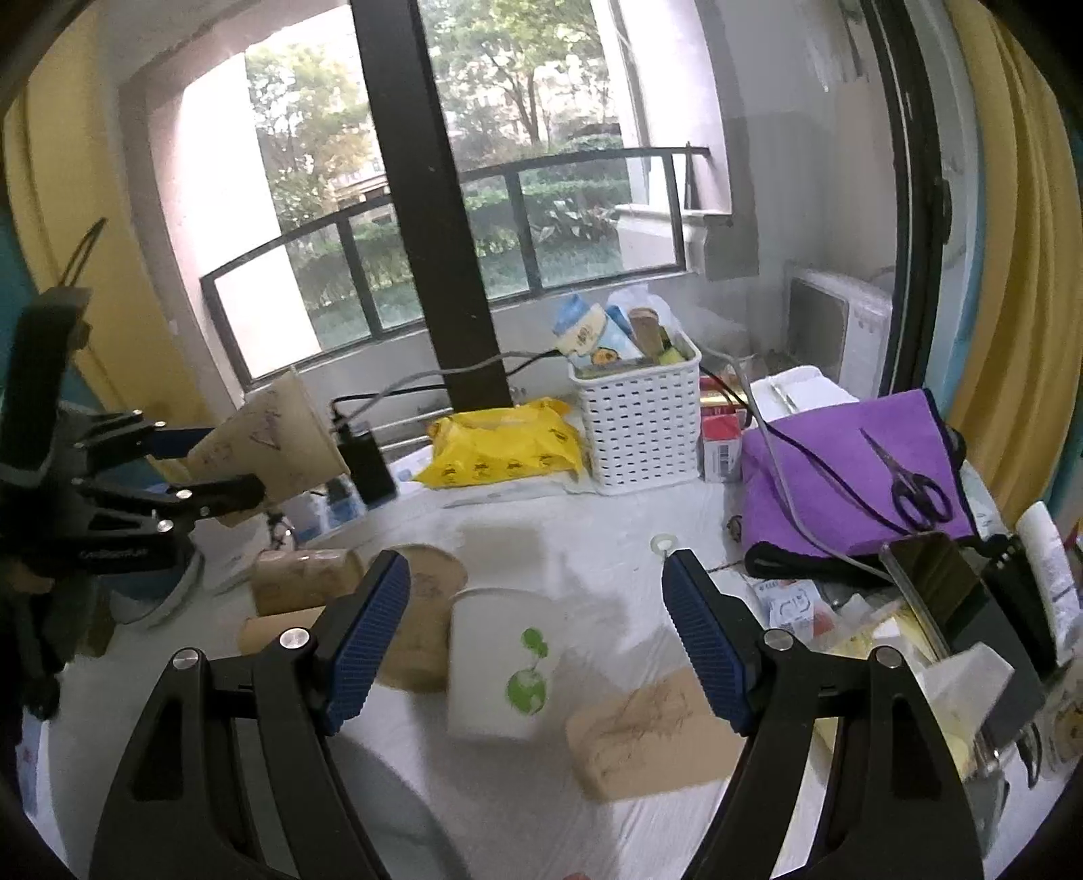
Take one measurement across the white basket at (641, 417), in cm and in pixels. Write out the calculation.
Actual size ≈ 9.1 cm
Edges: (586, 431), (699, 405)
Size in the image = sqrt((699 - 586)^2 + (431 - 405)^2) = 116 px
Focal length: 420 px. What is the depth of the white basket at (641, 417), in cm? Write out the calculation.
Distance = focal length * actual size / size in the image = 420 * 9.1 / 116 = 32.9 cm
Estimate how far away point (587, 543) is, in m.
0.32
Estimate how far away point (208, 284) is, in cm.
136.3
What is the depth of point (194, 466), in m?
0.17
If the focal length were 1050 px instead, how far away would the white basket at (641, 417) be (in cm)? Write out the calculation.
Distance = focal length * actual size / size in the image = 1050 * 9.1 / 116 = 82.4 cm
